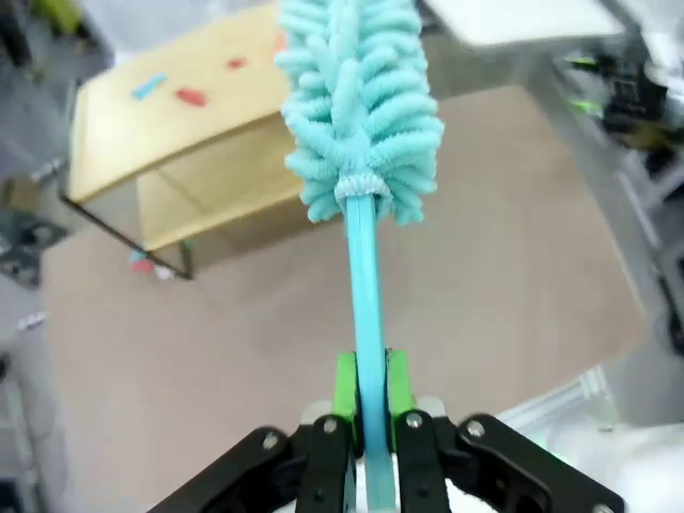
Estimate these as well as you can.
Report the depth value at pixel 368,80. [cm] 12.2cm
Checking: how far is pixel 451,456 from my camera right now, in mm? 92mm
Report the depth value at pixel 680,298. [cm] 132.9cm
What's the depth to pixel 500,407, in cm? 58.2cm
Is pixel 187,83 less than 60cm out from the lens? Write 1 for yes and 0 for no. 1
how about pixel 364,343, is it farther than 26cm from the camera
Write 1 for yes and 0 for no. 0
